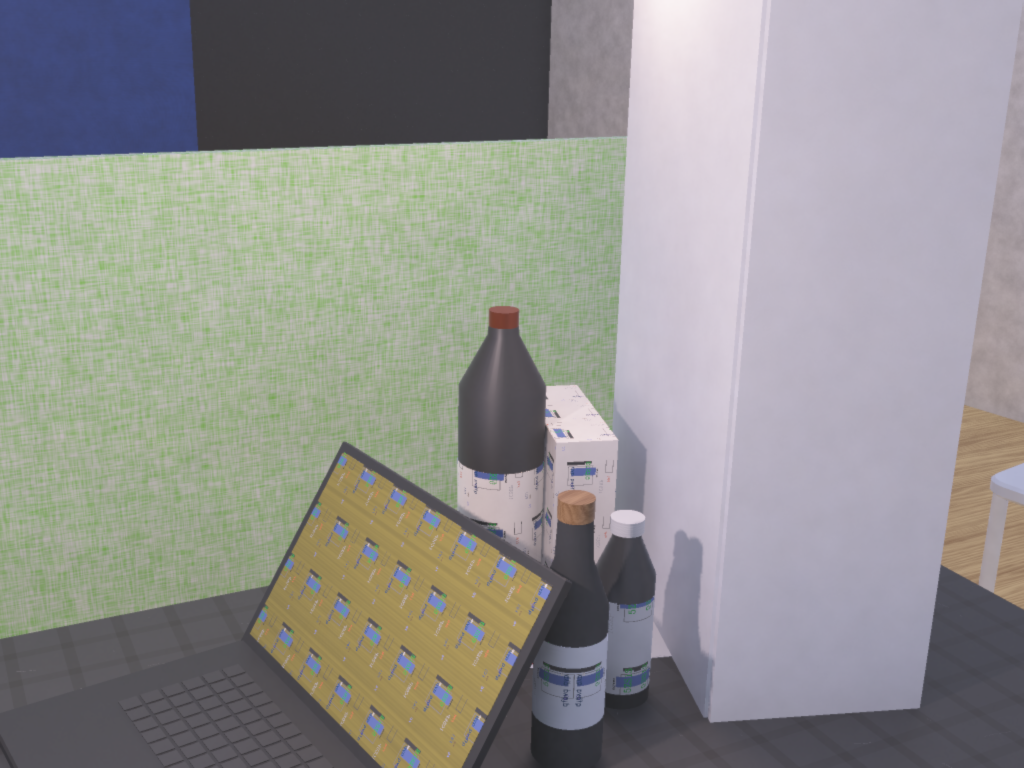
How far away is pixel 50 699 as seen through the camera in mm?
1039

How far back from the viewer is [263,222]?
150.7 centimetres

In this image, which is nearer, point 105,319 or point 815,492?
point 815,492

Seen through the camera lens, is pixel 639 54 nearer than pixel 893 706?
No

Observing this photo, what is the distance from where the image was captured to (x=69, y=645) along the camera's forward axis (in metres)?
1.148

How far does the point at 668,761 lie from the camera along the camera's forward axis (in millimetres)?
994

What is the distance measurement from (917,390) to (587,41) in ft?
14.646

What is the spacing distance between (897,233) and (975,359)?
10.679ft

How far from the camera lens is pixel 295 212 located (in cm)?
152.3

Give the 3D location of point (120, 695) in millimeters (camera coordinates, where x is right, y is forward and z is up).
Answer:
(-344, 1048, -273)

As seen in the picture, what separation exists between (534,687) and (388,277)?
76.4 centimetres

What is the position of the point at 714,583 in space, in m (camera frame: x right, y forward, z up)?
(0.172, 1.016, -0.170)

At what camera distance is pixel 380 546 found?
3.450 feet

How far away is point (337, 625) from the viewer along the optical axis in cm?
105.1

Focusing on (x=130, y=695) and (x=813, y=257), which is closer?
(x=813, y=257)

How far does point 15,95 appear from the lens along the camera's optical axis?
148.85 inches

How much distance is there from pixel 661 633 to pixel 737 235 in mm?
444
